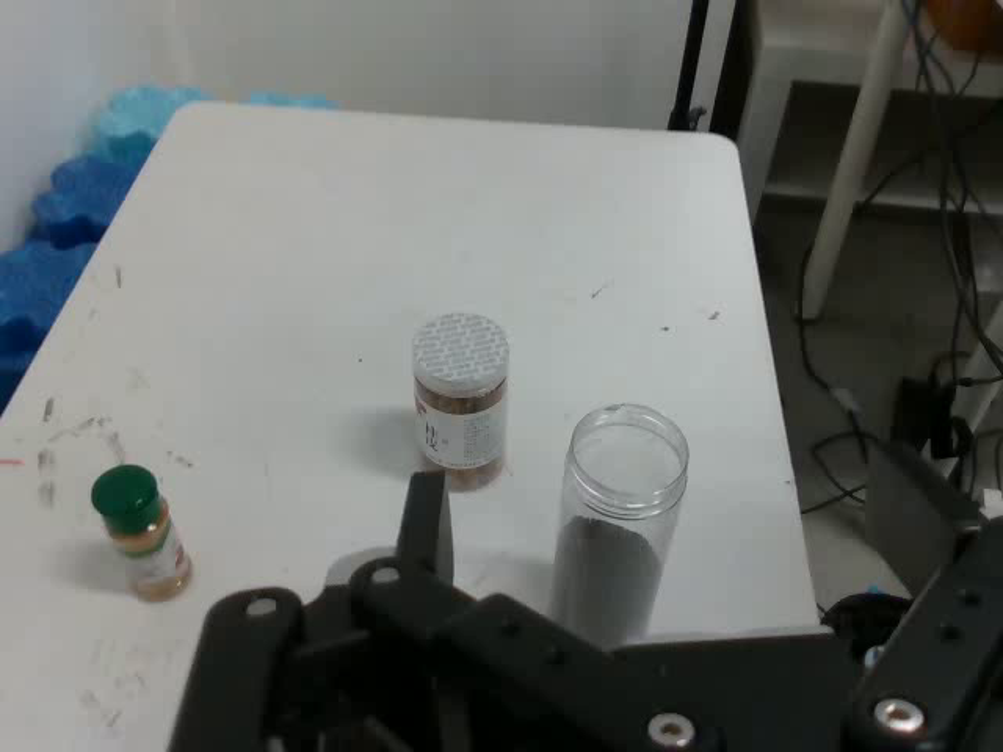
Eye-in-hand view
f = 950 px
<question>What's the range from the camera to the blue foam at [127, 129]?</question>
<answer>~1069 mm</answer>
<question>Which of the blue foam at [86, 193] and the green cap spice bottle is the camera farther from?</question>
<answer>the blue foam</answer>
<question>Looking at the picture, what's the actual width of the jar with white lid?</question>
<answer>~60 mm</answer>
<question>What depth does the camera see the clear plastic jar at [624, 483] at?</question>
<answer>~478 mm</answer>
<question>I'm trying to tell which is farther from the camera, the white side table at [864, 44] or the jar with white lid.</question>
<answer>the white side table</answer>
